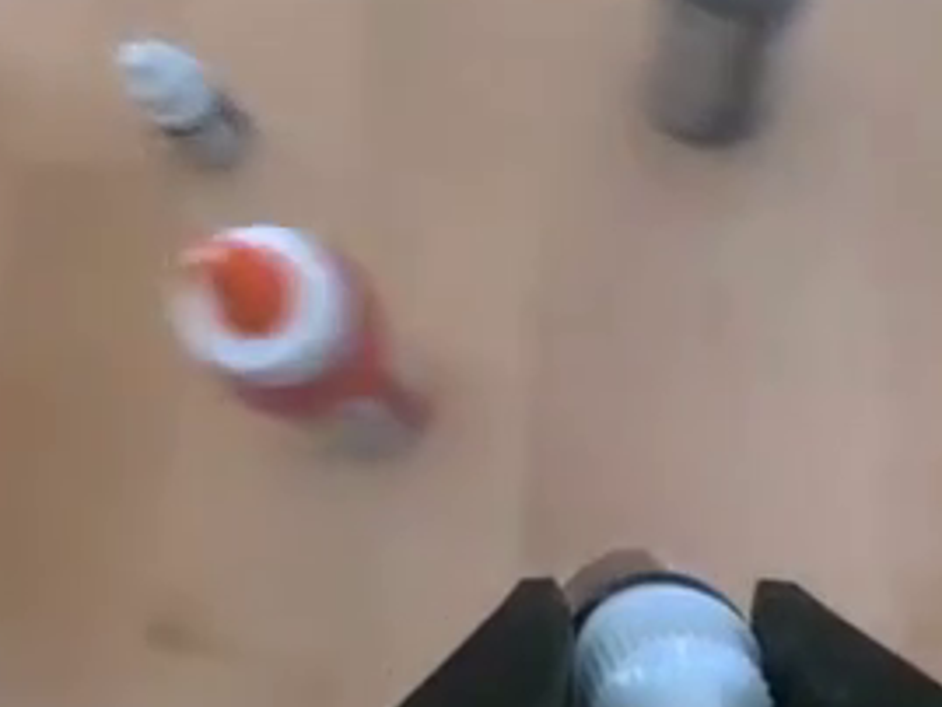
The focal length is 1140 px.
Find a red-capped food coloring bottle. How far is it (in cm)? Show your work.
Location: (274, 313)
Edges: (246, 404), (363, 278)
Size in pixels = sqrt((363 - 246)^2 + (404 - 278)^2) = 172 px
Physical size: about 3.2 cm
Depth = focal length * physical size / size in pixels = 1140 * 3.2 / 172 = 21.2 cm
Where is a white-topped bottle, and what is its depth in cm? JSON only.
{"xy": [674, 694], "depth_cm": 8.7}
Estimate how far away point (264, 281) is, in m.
0.193
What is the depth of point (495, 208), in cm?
29.6
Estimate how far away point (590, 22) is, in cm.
30.1
